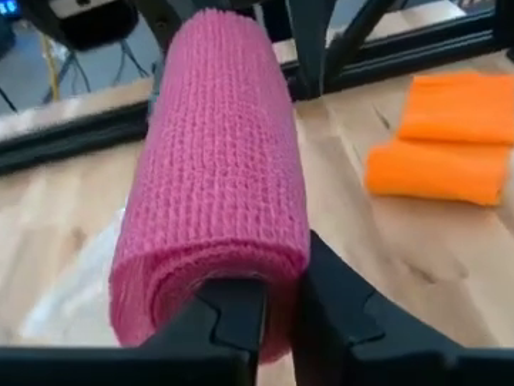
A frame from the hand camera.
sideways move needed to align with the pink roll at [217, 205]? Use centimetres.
About 1.3 cm to the left, I think.

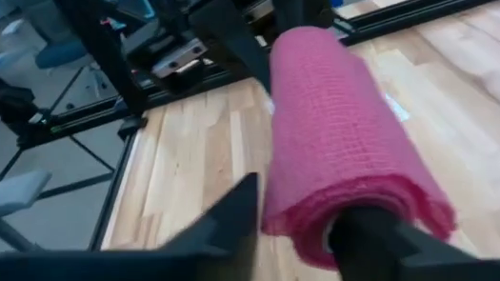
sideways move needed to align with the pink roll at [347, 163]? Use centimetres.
About 1.1 cm to the right, I think.

